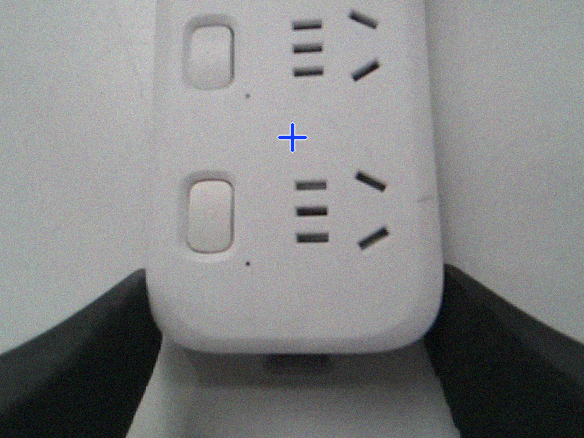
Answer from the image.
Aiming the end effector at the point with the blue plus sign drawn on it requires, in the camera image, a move up.
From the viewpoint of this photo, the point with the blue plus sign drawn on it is 10.0 cm away.
